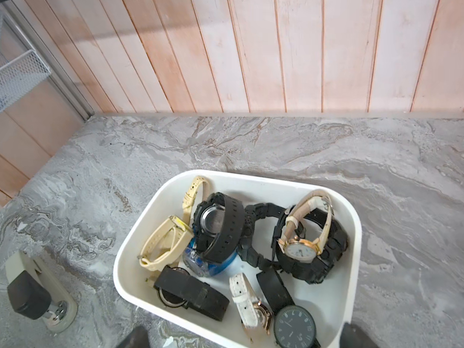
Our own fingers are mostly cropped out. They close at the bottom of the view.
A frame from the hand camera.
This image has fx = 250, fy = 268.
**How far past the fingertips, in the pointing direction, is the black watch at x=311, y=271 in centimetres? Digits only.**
12.8

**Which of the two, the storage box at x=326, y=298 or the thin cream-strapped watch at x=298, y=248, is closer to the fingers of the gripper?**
thin cream-strapped watch

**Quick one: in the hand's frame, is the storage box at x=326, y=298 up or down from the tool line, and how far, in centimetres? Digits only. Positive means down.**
11.7

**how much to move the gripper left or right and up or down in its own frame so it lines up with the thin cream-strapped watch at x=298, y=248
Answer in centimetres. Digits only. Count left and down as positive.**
[-4.6, 5.9]

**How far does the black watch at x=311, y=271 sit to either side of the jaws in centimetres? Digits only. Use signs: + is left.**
-6.0

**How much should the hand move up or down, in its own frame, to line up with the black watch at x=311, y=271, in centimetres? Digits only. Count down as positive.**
8.4

